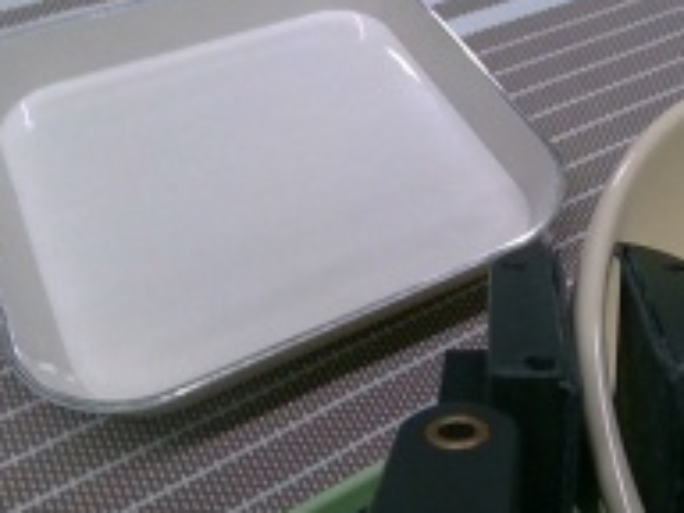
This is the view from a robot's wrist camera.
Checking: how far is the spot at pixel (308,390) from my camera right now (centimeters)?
19.9

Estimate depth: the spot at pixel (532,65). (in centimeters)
27.4

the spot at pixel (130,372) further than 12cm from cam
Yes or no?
Yes

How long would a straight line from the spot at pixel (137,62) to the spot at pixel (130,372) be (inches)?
4.9

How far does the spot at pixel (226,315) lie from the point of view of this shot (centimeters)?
21.4

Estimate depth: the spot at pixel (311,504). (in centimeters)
16.9

